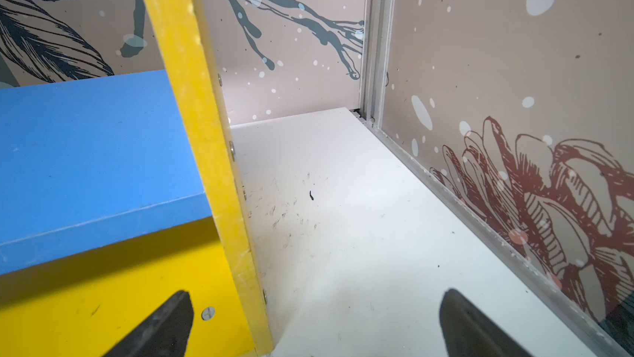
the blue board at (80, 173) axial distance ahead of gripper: 38 millimetres.
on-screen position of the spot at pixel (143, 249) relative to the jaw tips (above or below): Above.
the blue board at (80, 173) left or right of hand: Left.
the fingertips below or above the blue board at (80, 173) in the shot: Below.
